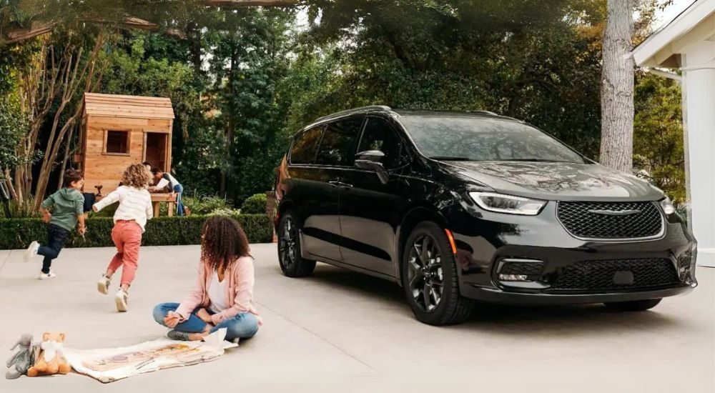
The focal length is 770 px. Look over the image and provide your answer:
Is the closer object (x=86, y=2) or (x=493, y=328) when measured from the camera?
(x=493, y=328)

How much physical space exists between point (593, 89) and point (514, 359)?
53.4 ft

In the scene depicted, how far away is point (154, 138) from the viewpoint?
22.4 metres

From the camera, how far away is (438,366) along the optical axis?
5.03m

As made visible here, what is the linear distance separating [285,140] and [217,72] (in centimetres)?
412

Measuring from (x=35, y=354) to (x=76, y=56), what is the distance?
69.3 ft

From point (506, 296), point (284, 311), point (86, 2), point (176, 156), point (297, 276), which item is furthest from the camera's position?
point (176, 156)

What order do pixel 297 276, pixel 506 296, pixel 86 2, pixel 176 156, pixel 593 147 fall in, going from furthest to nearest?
pixel 176 156, pixel 593 147, pixel 86 2, pixel 297 276, pixel 506 296

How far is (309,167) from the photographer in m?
8.82

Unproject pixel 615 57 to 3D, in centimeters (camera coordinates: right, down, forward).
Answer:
(457, -246, 1358)

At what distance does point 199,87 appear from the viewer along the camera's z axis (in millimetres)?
30688

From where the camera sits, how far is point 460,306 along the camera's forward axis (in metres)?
6.11

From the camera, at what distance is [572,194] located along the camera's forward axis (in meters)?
5.89

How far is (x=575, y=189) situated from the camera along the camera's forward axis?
6.00m

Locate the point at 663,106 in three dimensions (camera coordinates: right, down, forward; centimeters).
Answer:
(781, -231, 1962)

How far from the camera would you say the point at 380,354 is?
5.37 m

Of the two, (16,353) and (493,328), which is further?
(493,328)

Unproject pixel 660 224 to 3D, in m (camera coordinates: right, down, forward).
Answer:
(2.41, 0.22, 6.10)

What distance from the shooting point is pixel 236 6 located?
12750mm

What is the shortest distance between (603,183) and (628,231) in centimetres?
51

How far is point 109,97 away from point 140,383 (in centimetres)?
1677

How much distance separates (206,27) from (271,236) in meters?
5.20

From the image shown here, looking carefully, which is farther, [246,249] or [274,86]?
[274,86]
